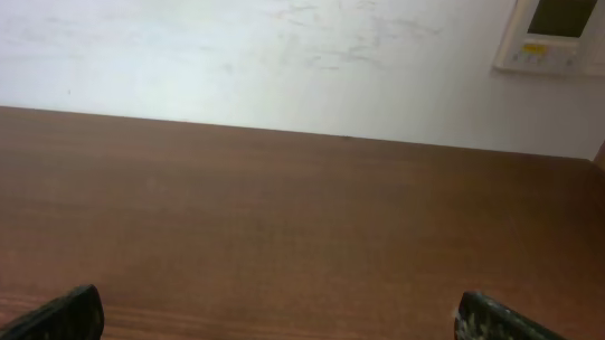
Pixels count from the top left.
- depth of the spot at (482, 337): 3.3 inches
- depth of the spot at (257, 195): 17.4 inches
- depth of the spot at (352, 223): 16.5 inches
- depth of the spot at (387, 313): 12.2 inches
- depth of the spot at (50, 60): 22.0 inches
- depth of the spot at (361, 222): 16.7 inches
